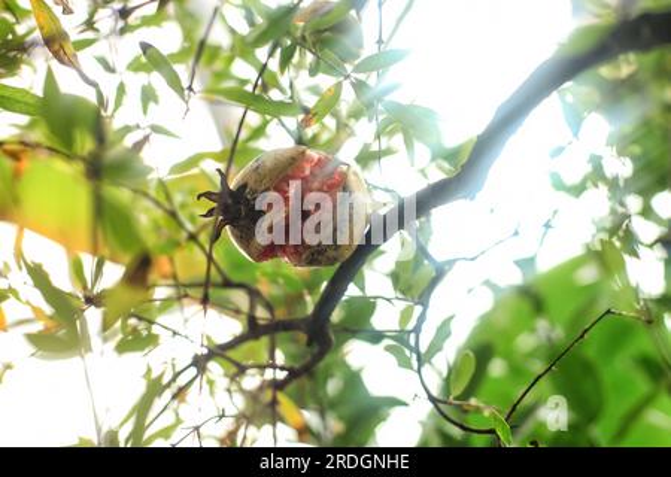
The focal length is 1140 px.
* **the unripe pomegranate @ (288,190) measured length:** 9 cm
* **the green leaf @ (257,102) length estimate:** 5 cm
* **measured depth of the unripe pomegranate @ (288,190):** 65 cm
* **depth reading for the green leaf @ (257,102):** 61 cm
